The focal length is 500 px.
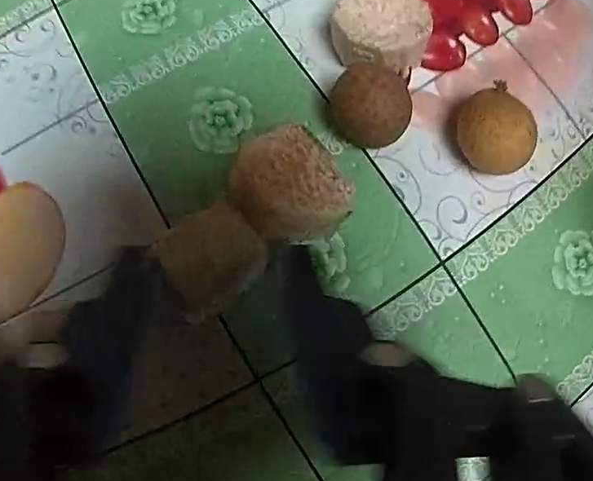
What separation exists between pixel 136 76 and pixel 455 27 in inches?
4.23

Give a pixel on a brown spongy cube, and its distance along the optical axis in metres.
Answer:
[210, 253], 0.112 metres

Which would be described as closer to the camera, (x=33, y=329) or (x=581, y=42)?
(x=33, y=329)

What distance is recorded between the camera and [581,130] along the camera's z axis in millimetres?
148

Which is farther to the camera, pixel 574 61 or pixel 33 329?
pixel 574 61

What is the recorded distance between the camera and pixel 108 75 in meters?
0.144

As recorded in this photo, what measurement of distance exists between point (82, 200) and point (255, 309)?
5.9cm

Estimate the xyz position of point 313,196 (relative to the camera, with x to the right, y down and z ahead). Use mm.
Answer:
(4, -11, 122)

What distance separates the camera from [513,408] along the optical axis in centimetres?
7.6

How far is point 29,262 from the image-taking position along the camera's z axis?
132 mm

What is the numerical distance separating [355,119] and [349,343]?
0.063m

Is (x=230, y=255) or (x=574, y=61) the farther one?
(x=574, y=61)

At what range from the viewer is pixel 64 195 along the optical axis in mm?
136

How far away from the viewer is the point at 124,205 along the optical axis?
0.448 feet

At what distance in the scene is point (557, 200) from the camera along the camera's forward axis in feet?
0.467

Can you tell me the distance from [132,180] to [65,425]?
0.083 m

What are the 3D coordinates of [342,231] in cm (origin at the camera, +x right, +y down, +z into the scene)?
(1.3, -0.2, 13.8)

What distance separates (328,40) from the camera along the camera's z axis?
0.150m
